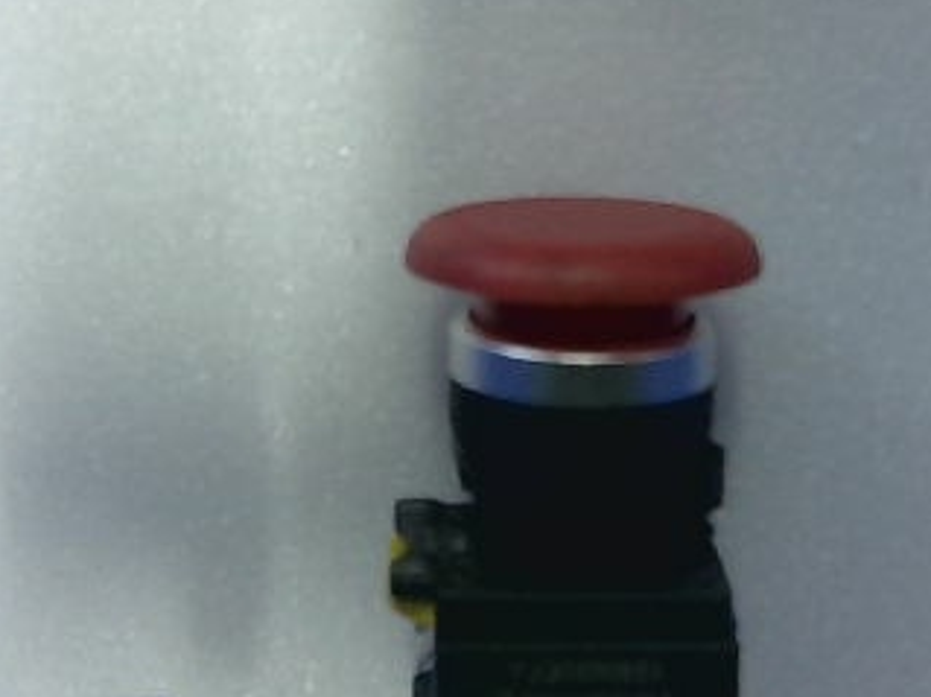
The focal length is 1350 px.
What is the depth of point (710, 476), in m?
0.148
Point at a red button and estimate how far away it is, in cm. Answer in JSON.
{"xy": [564, 269], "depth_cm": 13.6}
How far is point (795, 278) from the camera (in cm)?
17.1
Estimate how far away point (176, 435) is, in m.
0.171
